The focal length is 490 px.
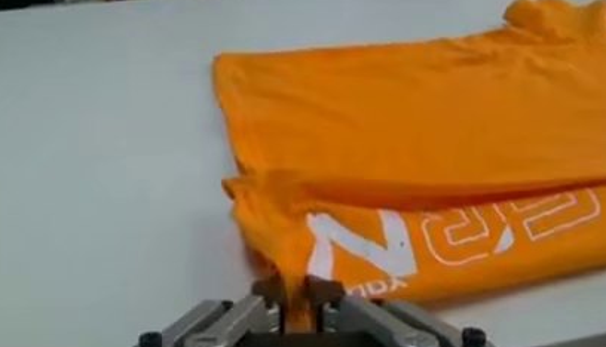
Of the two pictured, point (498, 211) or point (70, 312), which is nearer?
point (70, 312)

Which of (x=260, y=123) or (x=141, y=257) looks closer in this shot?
(x=141, y=257)

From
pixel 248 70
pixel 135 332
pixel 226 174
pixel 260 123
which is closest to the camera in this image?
pixel 135 332

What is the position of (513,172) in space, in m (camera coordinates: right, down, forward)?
(0.140, 0.000, 0.335)

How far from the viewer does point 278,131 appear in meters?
0.379

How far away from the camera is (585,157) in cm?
35.1

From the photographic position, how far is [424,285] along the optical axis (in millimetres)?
269

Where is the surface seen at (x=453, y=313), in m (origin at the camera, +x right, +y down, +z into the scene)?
(0.081, 0.076, 0.268)

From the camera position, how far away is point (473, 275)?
0.264 metres

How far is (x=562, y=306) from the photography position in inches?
10.07

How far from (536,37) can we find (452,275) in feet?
1.148

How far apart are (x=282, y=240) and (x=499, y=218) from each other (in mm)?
130

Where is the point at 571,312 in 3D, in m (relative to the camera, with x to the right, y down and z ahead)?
(0.135, 0.070, 0.253)

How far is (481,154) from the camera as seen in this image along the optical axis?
354 millimetres

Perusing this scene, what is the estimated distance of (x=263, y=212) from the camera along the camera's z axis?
28.1 cm

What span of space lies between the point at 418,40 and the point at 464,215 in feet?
0.938

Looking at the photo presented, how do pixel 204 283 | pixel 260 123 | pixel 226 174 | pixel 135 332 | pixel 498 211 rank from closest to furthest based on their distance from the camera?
pixel 135 332, pixel 204 283, pixel 498 211, pixel 226 174, pixel 260 123

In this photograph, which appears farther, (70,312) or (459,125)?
(459,125)

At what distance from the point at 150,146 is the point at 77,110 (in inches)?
3.84

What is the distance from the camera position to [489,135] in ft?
1.234

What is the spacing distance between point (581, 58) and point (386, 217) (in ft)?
1.012

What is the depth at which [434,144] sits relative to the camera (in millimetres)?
364

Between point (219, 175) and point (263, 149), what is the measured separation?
40mm
